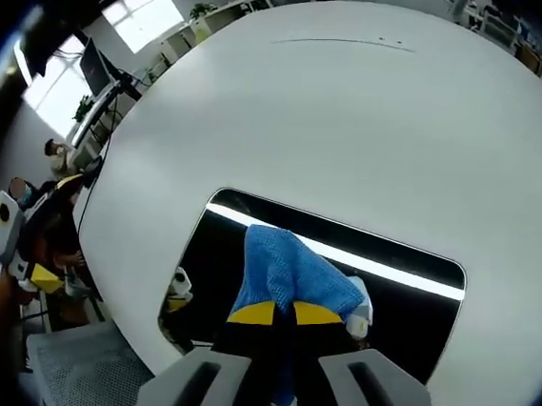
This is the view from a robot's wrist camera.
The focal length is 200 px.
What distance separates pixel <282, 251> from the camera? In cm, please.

Around 12 cm.

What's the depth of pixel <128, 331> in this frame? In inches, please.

Around 6 in.

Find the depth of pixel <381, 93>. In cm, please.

Around 19 cm.

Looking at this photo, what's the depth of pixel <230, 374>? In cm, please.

Around 4 cm.

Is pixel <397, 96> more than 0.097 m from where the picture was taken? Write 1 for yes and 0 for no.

1

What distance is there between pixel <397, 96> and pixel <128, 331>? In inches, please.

Around 17 in.

